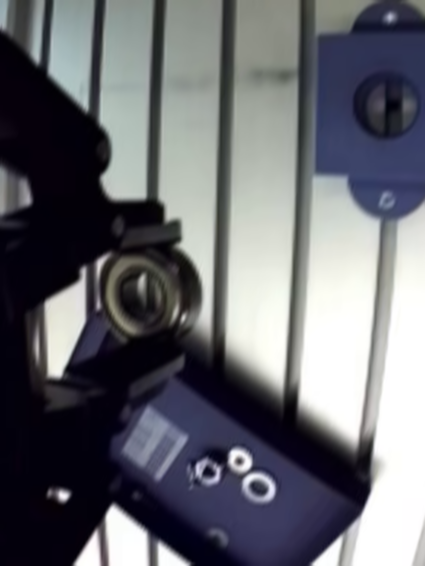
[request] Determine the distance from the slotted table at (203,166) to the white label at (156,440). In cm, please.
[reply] roughly 19 centimetres
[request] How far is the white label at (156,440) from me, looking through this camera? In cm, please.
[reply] roughly 38 centimetres
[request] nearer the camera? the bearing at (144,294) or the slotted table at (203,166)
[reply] the bearing
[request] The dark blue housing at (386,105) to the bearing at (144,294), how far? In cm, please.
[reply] roughly 18 centimetres
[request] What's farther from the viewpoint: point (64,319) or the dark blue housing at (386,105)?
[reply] point (64,319)
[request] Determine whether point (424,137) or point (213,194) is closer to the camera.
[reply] point (424,137)
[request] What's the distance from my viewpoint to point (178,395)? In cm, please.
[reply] roughly 37 centimetres
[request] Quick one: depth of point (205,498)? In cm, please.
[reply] roughly 37 centimetres
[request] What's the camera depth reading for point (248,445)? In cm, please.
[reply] roughly 35 centimetres
